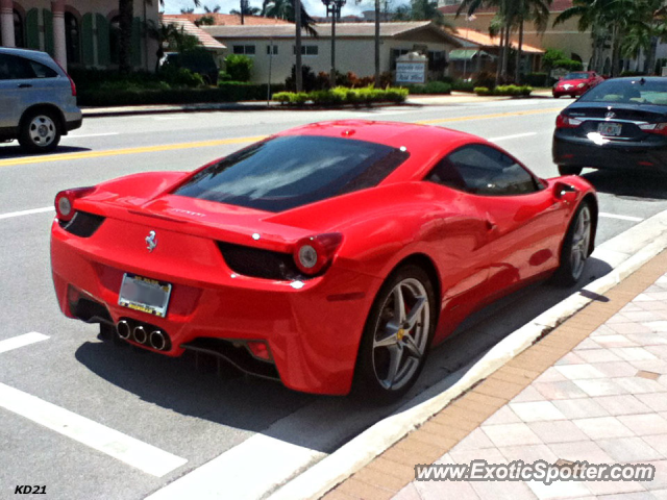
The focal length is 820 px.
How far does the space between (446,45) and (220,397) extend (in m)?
58.6

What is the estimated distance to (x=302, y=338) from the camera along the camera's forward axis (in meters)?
3.73

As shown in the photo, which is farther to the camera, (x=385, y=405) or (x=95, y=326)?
(x=95, y=326)

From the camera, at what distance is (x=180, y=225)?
3.99 metres

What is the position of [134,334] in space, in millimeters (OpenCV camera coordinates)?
(-985, 421, 4074)

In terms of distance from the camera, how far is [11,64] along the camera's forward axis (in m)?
14.1

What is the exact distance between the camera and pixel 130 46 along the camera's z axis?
122ft

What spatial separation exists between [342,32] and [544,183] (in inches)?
2002

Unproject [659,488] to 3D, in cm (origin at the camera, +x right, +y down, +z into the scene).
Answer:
(137, 100, 345)

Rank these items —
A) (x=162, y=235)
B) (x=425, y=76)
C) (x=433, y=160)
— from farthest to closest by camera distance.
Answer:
(x=425, y=76)
(x=433, y=160)
(x=162, y=235)

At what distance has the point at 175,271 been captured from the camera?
12.8 ft

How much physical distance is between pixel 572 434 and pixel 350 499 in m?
1.25

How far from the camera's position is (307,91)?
40.2m

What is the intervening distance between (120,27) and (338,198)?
104 ft

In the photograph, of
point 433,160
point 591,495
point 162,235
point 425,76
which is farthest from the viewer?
point 425,76

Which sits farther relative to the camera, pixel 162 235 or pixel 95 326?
pixel 95 326

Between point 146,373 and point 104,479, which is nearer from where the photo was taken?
point 104,479

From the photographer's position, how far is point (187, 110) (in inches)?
1162

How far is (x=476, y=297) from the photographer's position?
505cm

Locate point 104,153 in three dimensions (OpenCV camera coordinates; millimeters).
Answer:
(-4041, -1703, 14508)

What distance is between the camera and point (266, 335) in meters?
3.74

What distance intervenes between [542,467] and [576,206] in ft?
10.7

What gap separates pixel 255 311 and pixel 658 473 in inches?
74.8
